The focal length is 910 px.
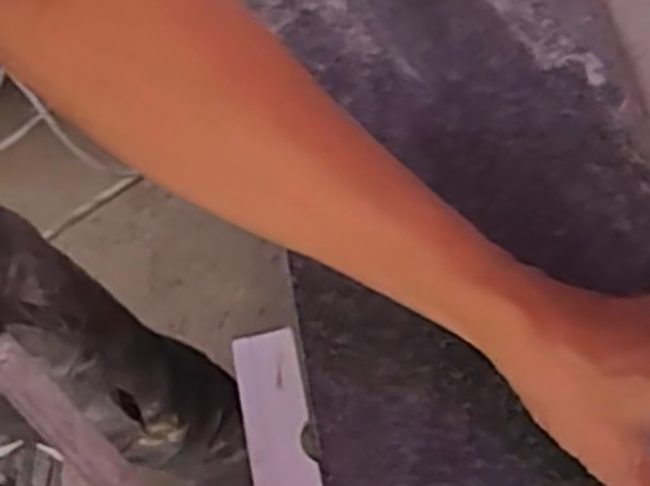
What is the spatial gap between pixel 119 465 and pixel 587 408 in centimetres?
23.5

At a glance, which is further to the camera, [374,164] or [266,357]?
[266,357]

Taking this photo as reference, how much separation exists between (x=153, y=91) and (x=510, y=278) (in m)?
0.17

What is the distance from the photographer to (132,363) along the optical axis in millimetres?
716

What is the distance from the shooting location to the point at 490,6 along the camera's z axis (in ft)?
1.93

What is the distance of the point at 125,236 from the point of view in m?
1.45

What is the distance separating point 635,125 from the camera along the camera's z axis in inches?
21.34

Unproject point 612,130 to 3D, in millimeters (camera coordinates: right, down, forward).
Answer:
(171, -67, 538)

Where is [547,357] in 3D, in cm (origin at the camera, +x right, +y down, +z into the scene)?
(9.9, 5.1, 40.4)

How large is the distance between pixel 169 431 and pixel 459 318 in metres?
0.40

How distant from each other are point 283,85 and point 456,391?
7.75 inches

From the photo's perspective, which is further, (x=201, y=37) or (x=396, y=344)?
(x=396, y=344)

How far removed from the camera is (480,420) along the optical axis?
1.549ft

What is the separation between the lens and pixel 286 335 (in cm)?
49.7

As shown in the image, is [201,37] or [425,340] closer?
[201,37]

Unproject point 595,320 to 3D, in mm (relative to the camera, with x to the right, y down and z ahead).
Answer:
(123, 35, 411)

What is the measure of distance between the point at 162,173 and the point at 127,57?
0.176ft

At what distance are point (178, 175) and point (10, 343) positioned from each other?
0.18 metres

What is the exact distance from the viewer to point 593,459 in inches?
16.25

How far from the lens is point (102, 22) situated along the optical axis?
1.141 feet

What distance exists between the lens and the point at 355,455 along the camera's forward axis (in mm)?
471
